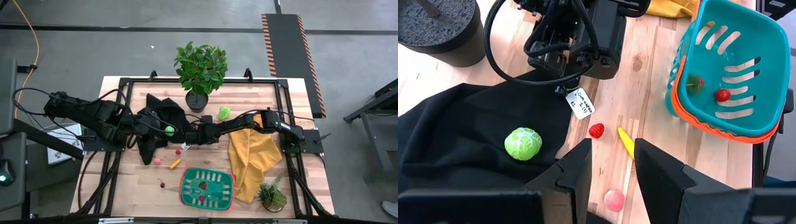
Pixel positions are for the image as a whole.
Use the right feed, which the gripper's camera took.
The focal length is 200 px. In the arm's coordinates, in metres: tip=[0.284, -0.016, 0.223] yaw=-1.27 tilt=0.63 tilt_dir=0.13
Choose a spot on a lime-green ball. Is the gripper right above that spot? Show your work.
Lime-green ball: at (523, 144)
Where the gripper would land: (588, 162)
Offset right in the image ≈ -0.097 m
Offset up in the image ≈ 0.025 m
Image right, in the arm's axes = (cos(yaw), sin(yaw)) = (cos(-1.27), sin(-1.27)) = (0.296, -0.955)
Image up, in the arm's axes = (-sin(yaw), cos(yaw)) = (0.955, 0.296)
Move = offset right × image right + offset up × image up = -0.097 × (0.296, -0.955) + 0.025 × (0.955, 0.296) = (-0.005, 0.100) m
Goal = tip + move = (0.284, -0.016) + (-0.005, 0.100) = (0.279, 0.084) m
Length of the move = √((-0.005)² + 0.100²) = 0.100 m
Lined up (within 0.02 m)? 0.100 ≥ 0.02, so no
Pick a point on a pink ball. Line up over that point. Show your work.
Pink ball: at (614, 200)
Where the gripper would land: (588, 162)
Offset right in the image ≈ 0.041 m
Offset up in the image ≈ -0.059 m
Image right, in the arm's axes = (cos(yaw), sin(yaw)) = (cos(-1.27), sin(-1.27)) = (0.296, -0.955)
Image up, in the arm's axes = (-sin(yaw), cos(yaw)) = (0.955, 0.296)
Move = offset right × image right + offset up × image up = 0.041 × (0.296, -0.955) + (-0.059) × (0.955, 0.296) = (-0.044, -0.057) m
Goal = tip + move = (0.284, -0.016) + (-0.044, -0.057) = (0.240, -0.073) m
Length of the move = √((-0.044)² + (-0.057)²) = 0.072 m
Lined up already (within 0.02 m)? 0.072 ≥ 0.02, so no
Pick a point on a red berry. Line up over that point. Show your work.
Red berry: at (596, 129)
Where the gripper would land: (588, 162)
Offset right in the image ≈ 0.012 m
Offset up in the image ≈ 0.053 m
Image right, in the arm's axes = (cos(yaw), sin(yaw)) = (cos(-1.27), sin(-1.27)) = (0.296, -0.955)
Image up, in the arm's axes = (-sin(yaw), cos(yaw)) = (0.955, 0.296)
Move = offset right × image right + offset up × image up = 0.012 × (0.296, -0.955) + 0.053 × (0.955, 0.296) = (0.054, 0.004) m
Goal = tip + move = (0.284, -0.016) + (0.054, 0.004) = (0.338, -0.012) m
Length of the move = √(0.054² + 0.004²) = 0.054 m
Lined up already (within 0.02 m)? 0.054 ≥ 0.02, so no
